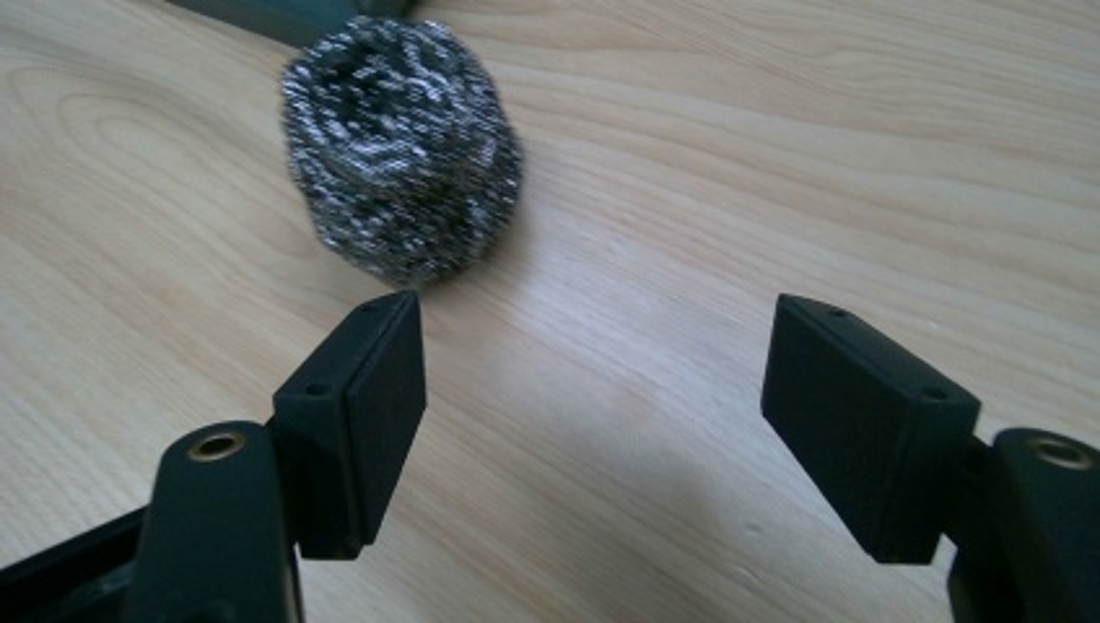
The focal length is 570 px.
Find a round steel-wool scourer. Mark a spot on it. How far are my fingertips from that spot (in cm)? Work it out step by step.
Where the fingertips would meet: pixel (593, 344), depth ≈ 11.2 cm
Round steel-wool scourer: pixel (403, 144), depth ≈ 11.8 cm
Forward = object depth - fingertip depth = 11.8 - 11.2 = 0.6 cm
Right of the fingertips ≈ -3.9 cm
Down from the fingertips ≈ -4.2 cm
Total distance = √(forward² + right² + down²) = √(0.6² + (-3.9)² + (-4.2)²) = 5.8 cm
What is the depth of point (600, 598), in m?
0.12
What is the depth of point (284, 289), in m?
0.16
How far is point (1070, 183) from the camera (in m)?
0.17
